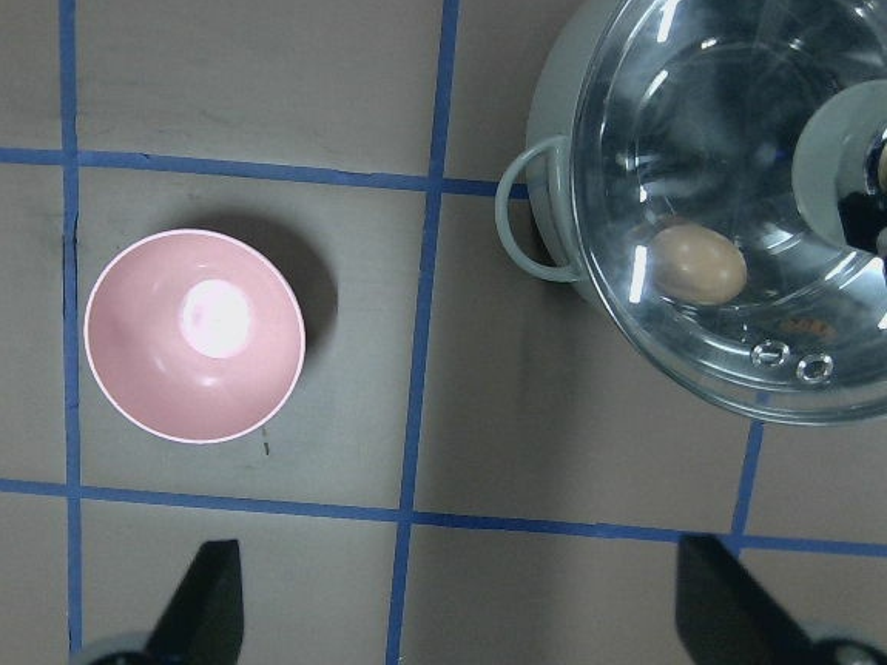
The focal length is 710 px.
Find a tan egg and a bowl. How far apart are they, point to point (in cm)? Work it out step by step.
Tan egg: pixel (696, 264), depth: about 40.0 cm
Bowl: pixel (193, 318), depth: about 47.9 cm
Difference across the image: about 30.7 cm
Depth difference = 47.9 - 40.0 = 7.9 cm
Straight-line distance = sqrt(difference across the image^2 + depth difference^2) = sqrt(30.7^2 + 7.9^2) = 31.7 cm
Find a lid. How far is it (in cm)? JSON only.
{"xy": [730, 131], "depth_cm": 40.5}
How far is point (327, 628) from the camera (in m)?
0.530
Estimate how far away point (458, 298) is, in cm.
48.1
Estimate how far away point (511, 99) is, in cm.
45.6
